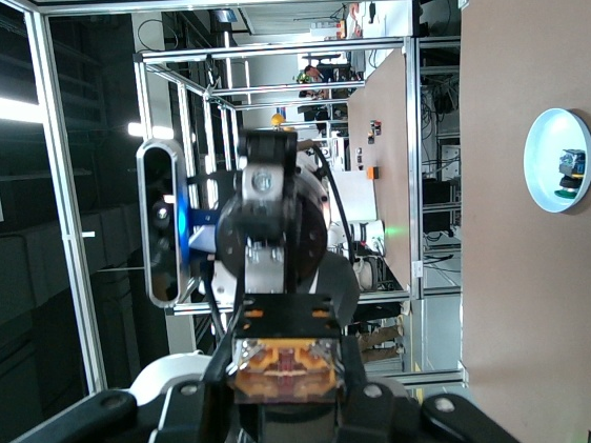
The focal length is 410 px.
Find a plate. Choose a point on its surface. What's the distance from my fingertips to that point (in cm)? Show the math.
Where the fingertips would meet: pixel (293, 359), depth ~ 16.4 cm
Plate: pixel (559, 131), depth ~ 71.4 cm
Forward = object depth - fingertip depth = 71.4 - 16.4 = 55.0 cm
Right of the fingertips ~ 43.5 cm
Down from the fingertips ~ -20.1 cm
Distance = sqrt(forward**2 + right**2 + down**2) = sqrt(55.0**2 + 43.5**2 + (-20.1)**2) = 72.9 cm
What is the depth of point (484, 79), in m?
1.020
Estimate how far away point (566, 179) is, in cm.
68.3
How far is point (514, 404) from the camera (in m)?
0.953
